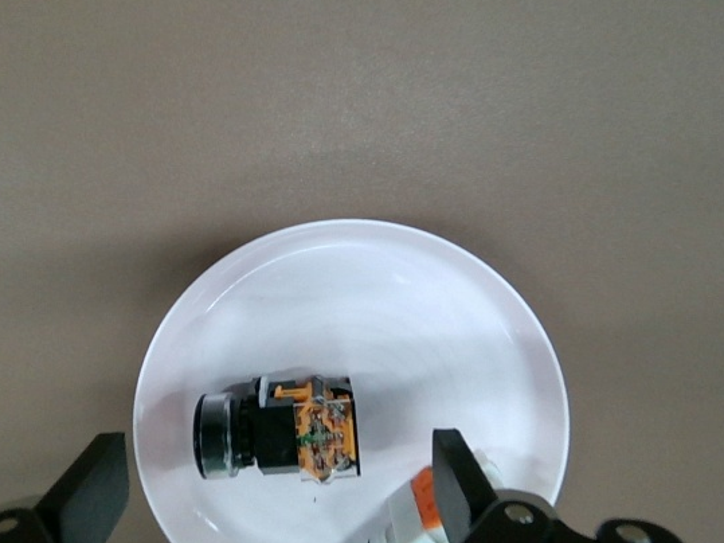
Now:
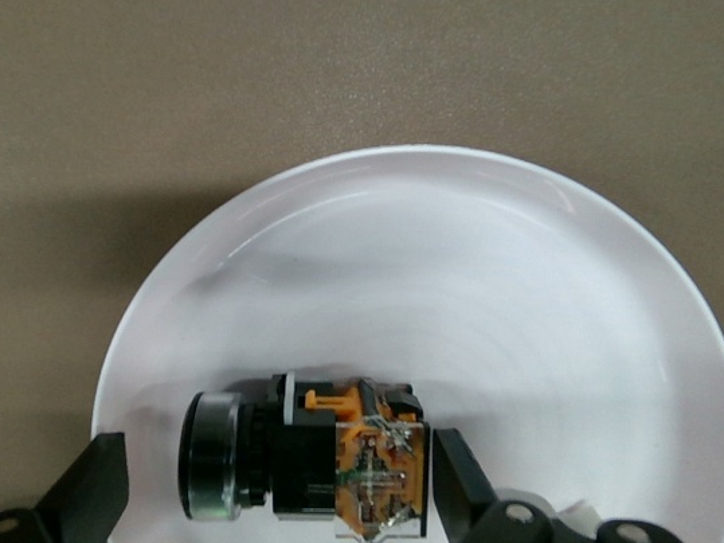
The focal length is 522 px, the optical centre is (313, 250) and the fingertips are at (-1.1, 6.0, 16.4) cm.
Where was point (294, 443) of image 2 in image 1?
[268, 421]
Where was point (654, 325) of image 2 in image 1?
[508, 324]
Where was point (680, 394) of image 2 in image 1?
[531, 368]
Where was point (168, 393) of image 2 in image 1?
[183, 396]
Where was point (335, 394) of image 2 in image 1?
[295, 387]
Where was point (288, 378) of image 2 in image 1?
[262, 379]
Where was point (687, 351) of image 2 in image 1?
[531, 340]
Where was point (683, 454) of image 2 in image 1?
[539, 408]
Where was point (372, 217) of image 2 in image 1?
[311, 265]
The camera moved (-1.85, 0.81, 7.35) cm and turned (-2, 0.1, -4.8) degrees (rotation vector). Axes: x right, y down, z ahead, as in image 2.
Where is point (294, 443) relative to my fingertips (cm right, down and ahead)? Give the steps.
Match in image 1: (268, 421)
Lens distortion: small
Corrected for the turn = (268, 421) rotated by (2, -0.1, 4.8) degrees = (254, 397)
Disparity in y = 397 − 443 = -46 px
Pixels from centre = 397 − 250 = 147 px
Depth = (focal length × move down − pixels from centre × move ahead) ÷ disparity = (522 × 0.81 − 147 × 7.35) ÷ (-46) = (422.82 − 1080.45) ÷ (-46) = -657.63 ÷ (-46) = 14.3 cm
Right of the camera = (x − centre x) × depth ÷ focal length = (294 − 313) × 14.3 ÷ 522 = -0.5 cm
Down from the camera = (y − centre y) × depth ÷ focal length = (443 − 250) × 14.3 ÷ 522 = 5.3 cm
From the fingertips = (right, down, depth) − fingertips = (-0.5, 5.3, 14.3) − (-1.1, 6.0, 16.4) = (0.6, -0.7, -2.1) cm
Is that point where the fingertips would close? yes
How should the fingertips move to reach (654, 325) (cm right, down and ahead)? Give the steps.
Match in image 1: (508, 324)
Lens distortion: small
Corrected for the turn = (508, 324) rotated by (2, -0.1, 4.8) degrees = (500, 321)
Disparity in x = 500 − 654 = -154 px
Pixels from centre = 500 − 313 = 187 px
Depth = (focal length × move right − pixels from centre × move ahead) ÷ disparity = (522 × (-1.85) − 187 × 7.35) ÷ (-154) = (-965.7 − 1374.45) ÷ (-154) = -2340.15 ÷ (-154) = 15.2 cm
Right of the camera ≈ 10.1 cm
Down from the camera ≈ 2.2 cm
From the fingertips = (right, down, depth) − fingertips = (10.1, 2.2, 15.2) − (-1.1, 6.0, 16.4) = (11.2, -3.8, -1.2) cm
Is that point where the fingertips would close? no
